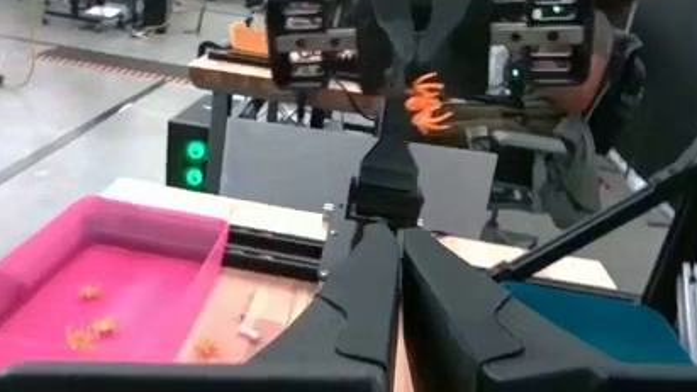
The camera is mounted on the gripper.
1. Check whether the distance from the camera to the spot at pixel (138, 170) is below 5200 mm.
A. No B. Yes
B. Yes
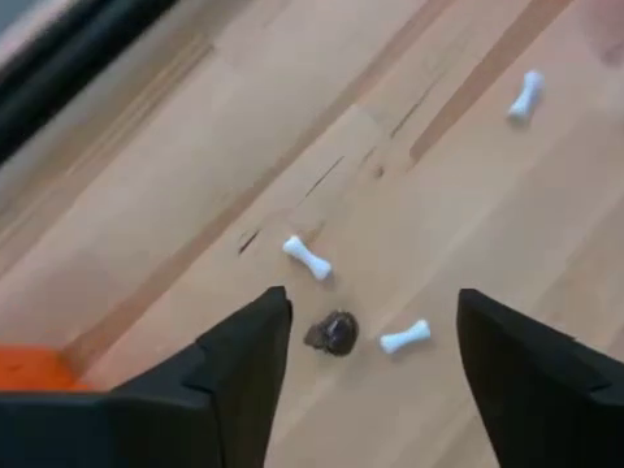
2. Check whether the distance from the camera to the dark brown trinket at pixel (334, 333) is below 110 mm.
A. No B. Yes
A. No
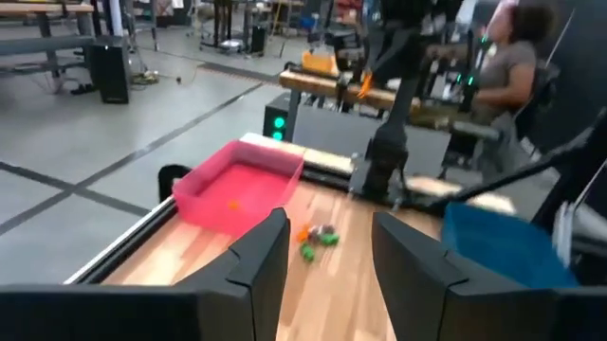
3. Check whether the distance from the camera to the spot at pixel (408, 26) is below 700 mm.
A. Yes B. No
A. Yes
